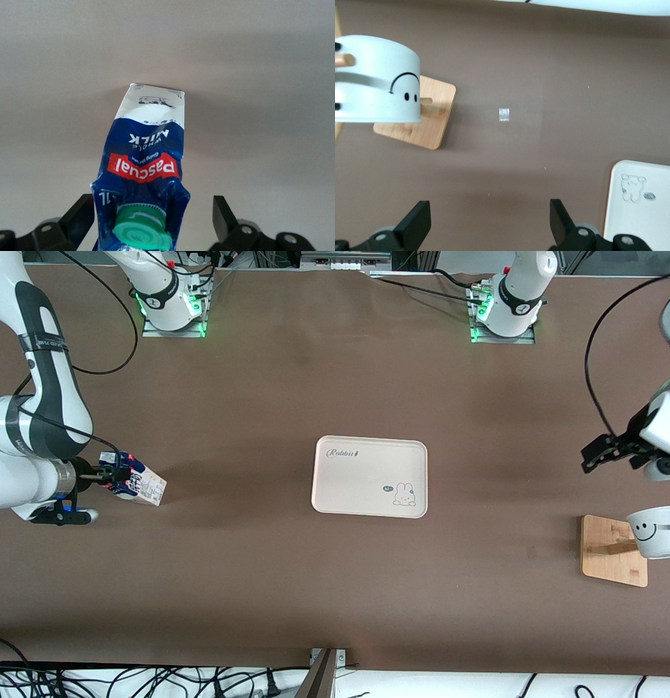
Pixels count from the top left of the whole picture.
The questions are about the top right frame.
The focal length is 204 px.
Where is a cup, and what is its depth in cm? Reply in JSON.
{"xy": [374, 78], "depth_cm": 20.3}
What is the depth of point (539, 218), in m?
0.478
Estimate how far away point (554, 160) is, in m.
0.485
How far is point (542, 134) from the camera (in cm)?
48.8
